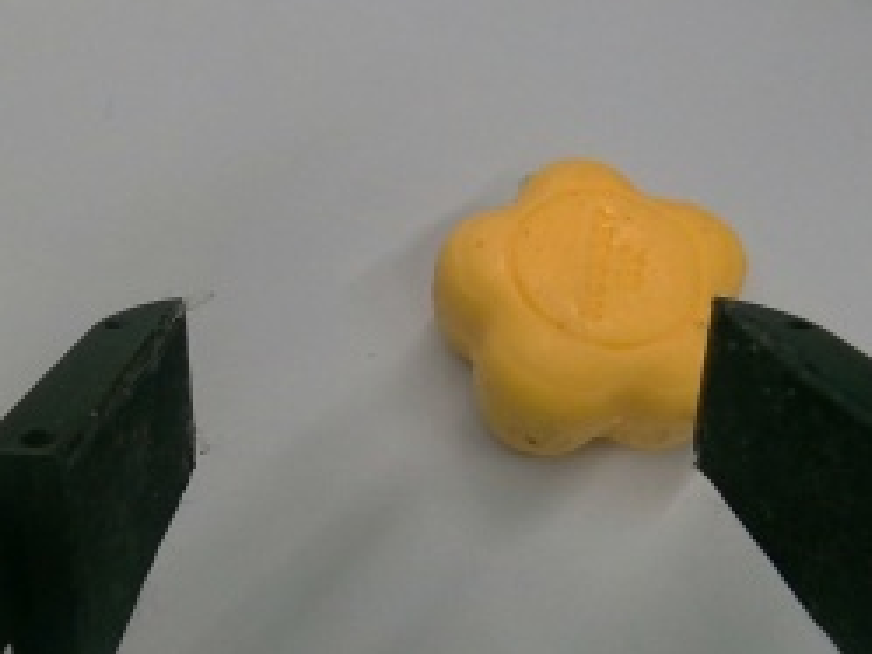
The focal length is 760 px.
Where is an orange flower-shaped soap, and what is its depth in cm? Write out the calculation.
Pixel: (583, 274)
Edge pixels: (529, 448), (621, 177)
Size in pixels = √((621 − 529)² + (448 − 177)²) = 286 px
Real size ≈ 6.2 cm
Distance = focal length × real size ÷ size in pixels = 760 × 6.2 ÷ 286 = 16.5 cm
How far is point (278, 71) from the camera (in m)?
0.231
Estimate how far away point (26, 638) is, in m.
0.070
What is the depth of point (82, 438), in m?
0.069
